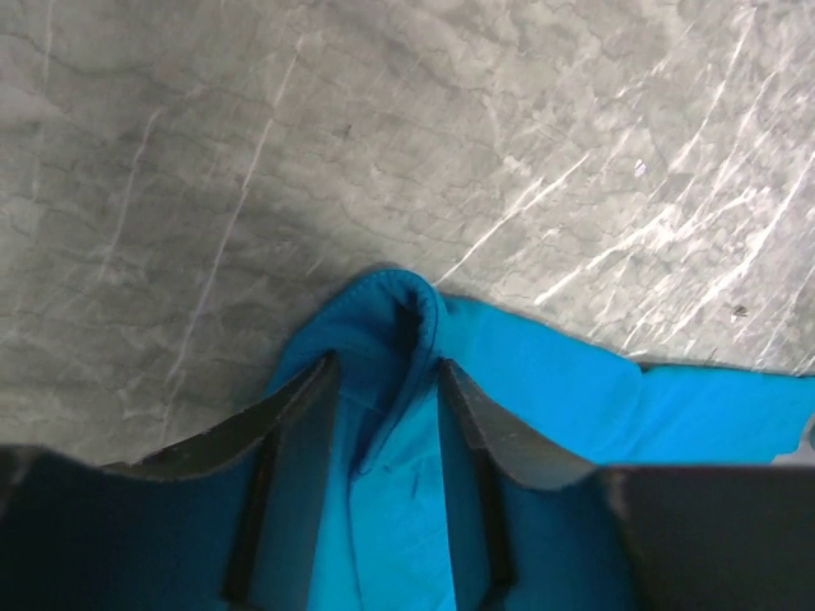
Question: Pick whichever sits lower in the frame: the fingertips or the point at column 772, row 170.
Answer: The fingertips.

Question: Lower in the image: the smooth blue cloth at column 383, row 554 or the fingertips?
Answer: The smooth blue cloth at column 383, row 554.

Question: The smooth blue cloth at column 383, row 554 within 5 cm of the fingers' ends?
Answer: No.

